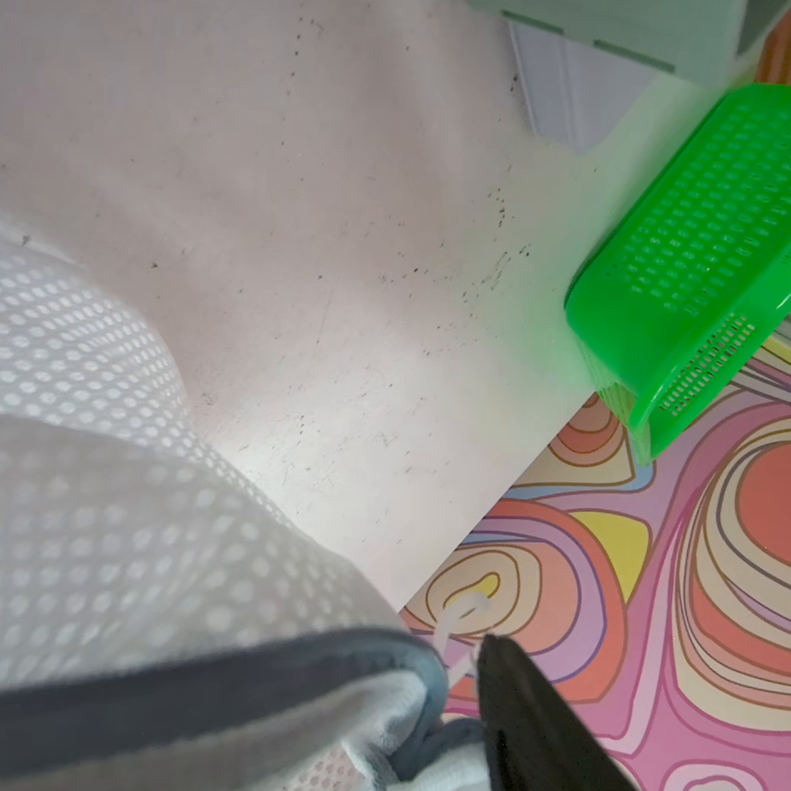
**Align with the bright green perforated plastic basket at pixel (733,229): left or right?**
Right.

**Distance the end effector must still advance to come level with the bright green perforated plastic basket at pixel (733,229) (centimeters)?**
25.8 cm.

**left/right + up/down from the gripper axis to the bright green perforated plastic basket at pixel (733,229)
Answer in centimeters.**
24.4 cm to the right; 2.7 cm up.

